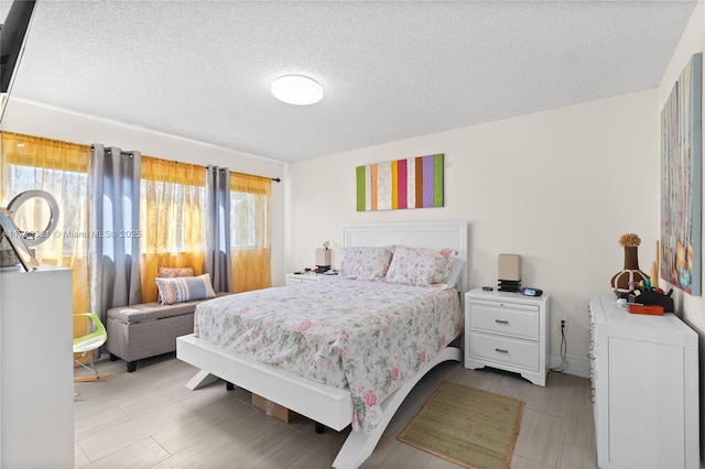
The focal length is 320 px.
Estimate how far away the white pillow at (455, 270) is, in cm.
348.7
